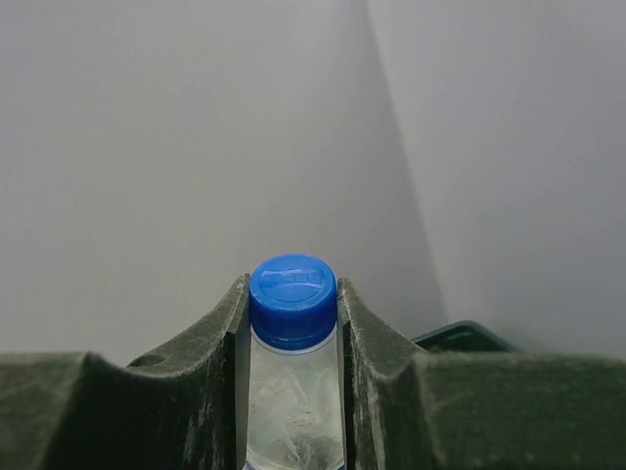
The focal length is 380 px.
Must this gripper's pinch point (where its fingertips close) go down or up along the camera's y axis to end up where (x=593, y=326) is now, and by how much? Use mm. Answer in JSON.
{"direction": "down", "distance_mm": 77}

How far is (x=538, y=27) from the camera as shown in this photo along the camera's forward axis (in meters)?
0.376

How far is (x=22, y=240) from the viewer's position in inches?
18.85

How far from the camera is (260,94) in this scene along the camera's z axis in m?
0.539

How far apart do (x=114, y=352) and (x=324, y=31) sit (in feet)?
1.803

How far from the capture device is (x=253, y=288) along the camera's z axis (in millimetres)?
132

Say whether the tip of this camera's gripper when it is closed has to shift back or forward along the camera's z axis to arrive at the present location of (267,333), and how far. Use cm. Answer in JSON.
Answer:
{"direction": "back", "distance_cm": 1.9}

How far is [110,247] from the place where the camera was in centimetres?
51.5

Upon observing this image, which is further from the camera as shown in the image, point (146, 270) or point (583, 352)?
point (146, 270)

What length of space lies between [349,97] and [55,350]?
1.801 ft

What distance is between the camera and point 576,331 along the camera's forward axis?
1.427 ft

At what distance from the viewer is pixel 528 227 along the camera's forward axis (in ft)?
1.486

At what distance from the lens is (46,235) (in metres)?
0.487

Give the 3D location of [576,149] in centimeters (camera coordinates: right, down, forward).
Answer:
(25.5, -8.7, 37.1)

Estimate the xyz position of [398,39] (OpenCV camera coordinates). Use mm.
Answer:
(129, -309, 595)

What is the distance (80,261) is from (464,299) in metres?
0.581

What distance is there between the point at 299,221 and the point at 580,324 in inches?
15.22

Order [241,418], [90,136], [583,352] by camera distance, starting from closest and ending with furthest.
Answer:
[241,418] → [583,352] → [90,136]

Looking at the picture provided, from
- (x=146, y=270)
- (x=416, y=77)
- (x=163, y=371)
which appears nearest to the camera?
(x=163, y=371)

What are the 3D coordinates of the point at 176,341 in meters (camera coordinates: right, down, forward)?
(-0.032, 0.024, 0.089)

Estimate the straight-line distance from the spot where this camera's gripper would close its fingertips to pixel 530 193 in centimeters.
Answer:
39.0

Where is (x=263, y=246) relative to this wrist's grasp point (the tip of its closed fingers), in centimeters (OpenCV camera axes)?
(-7.4, -0.7, 43.9)

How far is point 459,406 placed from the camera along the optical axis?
0.113ft

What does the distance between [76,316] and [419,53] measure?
607 mm

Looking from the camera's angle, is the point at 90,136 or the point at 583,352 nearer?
the point at 583,352

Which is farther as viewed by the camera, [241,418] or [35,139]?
[35,139]

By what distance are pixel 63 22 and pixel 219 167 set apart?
244 mm
